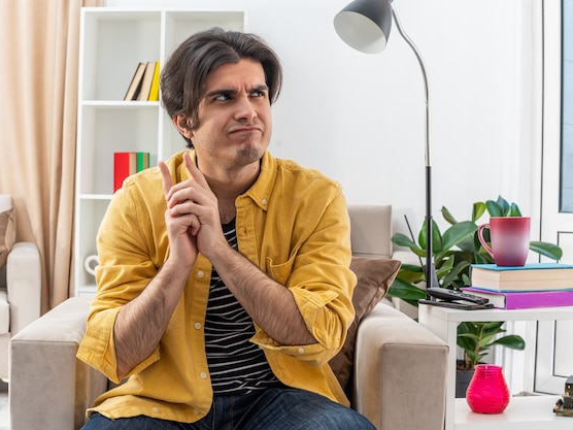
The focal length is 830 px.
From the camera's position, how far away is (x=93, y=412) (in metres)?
1.59

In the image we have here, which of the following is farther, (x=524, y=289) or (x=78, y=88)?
(x=78, y=88)

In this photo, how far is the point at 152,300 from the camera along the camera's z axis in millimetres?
1548

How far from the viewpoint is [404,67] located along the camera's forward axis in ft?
12.8

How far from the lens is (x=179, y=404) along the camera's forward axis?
1588 millimetres

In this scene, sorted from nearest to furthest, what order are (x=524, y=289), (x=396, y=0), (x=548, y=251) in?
(x=524, y=289) < (x=548, y=251) < (x=396, y=0)

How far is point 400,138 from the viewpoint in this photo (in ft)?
12.8

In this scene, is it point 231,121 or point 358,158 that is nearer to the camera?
point 231,121

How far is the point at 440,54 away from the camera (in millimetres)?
3835

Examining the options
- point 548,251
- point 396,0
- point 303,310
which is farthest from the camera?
point 396,0

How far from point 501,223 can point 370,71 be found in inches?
79.9

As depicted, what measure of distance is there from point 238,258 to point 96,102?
2.42 m

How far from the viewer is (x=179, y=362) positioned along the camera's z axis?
1600mm

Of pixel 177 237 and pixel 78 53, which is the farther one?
pixel 78 53

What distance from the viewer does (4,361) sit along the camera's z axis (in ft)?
10.8

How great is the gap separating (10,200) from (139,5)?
112 cm

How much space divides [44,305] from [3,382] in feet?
1.67

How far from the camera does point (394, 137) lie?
3.91 meters

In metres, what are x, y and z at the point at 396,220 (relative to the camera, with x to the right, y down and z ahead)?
(0.51, 0.02, 3.90)

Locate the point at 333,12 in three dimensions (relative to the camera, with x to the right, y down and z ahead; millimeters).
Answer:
(222, -955, 3940)

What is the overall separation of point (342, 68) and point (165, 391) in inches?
103

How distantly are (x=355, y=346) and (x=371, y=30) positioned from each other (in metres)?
0.97

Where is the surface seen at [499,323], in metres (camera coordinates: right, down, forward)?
(0.79, 0.40, 3.08)
